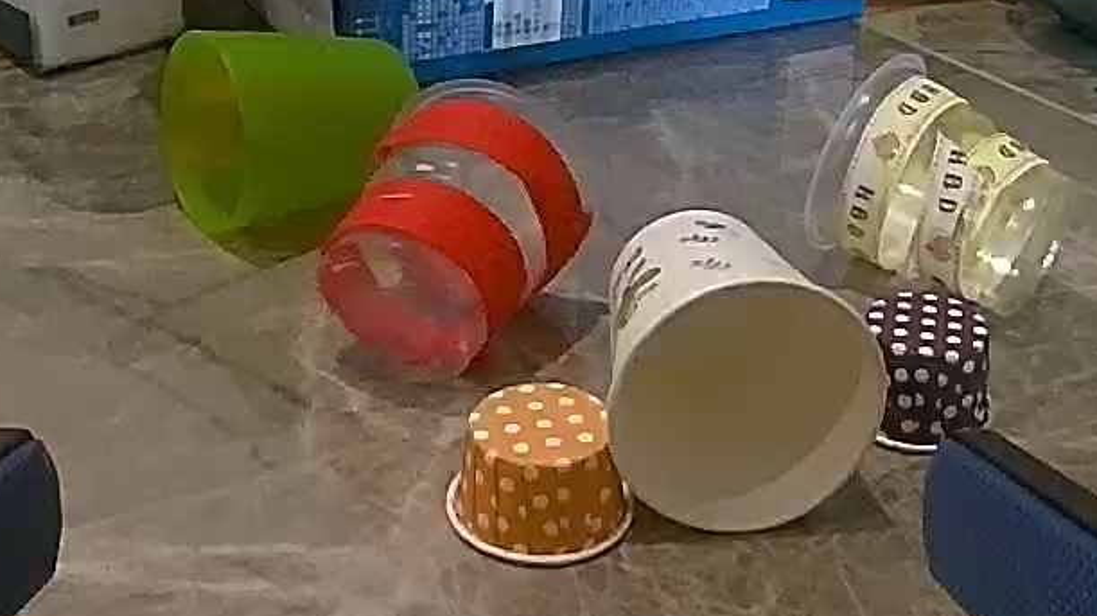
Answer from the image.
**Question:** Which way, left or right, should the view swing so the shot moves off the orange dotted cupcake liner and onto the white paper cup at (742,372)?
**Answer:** right

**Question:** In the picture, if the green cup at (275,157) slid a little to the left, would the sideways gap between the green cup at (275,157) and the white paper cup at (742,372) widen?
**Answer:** yes

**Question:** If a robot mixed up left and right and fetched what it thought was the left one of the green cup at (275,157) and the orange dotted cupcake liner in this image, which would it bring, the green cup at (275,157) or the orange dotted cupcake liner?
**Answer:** the orange dotted cupcake liner

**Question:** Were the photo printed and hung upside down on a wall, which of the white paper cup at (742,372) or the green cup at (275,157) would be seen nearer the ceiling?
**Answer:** the white paper cup

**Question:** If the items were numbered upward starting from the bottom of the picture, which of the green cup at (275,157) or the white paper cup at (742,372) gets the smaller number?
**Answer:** the white paper cup

